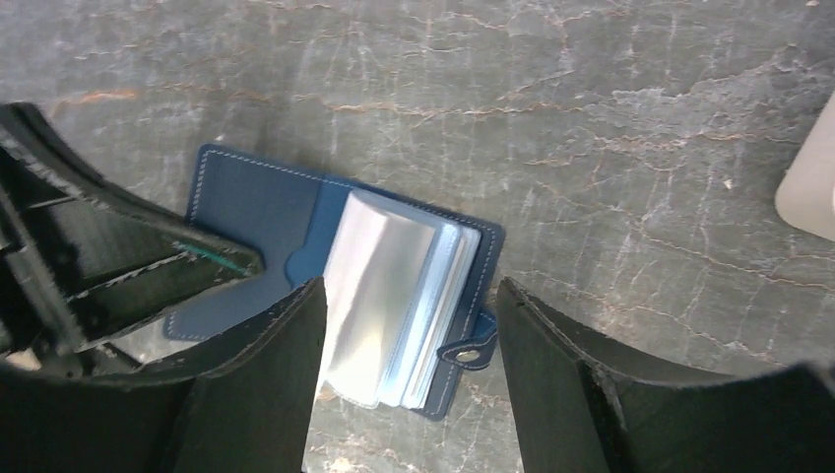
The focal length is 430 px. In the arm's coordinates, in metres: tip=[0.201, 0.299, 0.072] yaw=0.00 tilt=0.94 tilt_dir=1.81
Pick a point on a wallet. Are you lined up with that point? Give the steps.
Wallet: at (271, 204)
Going straight down, the gripper lands at: (437, 278)
Offset right in the picture ~ -0.087 m
Offset up in the picture ~ 0.035 m
Picture right, in the arm's axes = (cos(yaw), sin(yaw)) = (cos(0.00), sin(0.00)) = (1.000, 0.000)
Picture up, in the arm's axes = (-sin(yaw), cos(yaw)) = (0.000, 1.000)
Move = offset right * picture right + offset up * picture up = -0.087 * (1.000, 0.000) + 0.035 * (0.000, 1.000) = (-0.087, 0.035) m
Target = tip + move = (0.201, 0.299) + (-0.087, 0.035) = (0.114, 0.334) m
Length of the move = sqrt((-0.087)**2 + 0.035**2) = 0.094 m
Lined up (within 0.02 m)? 0.094 >= 0.02, so no
